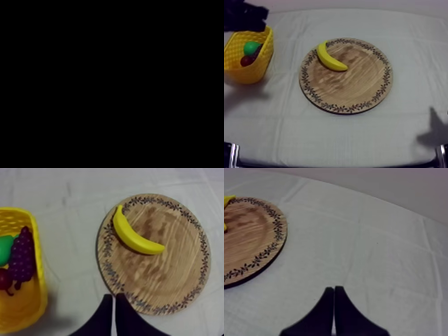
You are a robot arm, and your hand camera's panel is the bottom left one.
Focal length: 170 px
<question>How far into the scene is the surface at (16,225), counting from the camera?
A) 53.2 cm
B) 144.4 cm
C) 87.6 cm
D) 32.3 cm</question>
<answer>D</answer>
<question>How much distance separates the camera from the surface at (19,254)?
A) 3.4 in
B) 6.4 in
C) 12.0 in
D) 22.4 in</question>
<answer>C</answer>
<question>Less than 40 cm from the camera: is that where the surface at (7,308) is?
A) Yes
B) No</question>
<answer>A</answer>
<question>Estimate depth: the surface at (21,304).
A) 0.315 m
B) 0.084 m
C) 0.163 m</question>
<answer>A</answer>
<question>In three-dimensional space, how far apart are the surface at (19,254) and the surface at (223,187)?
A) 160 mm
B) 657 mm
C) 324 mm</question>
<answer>B</answer>
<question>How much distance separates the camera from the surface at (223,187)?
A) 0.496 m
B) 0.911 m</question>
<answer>A</answer>
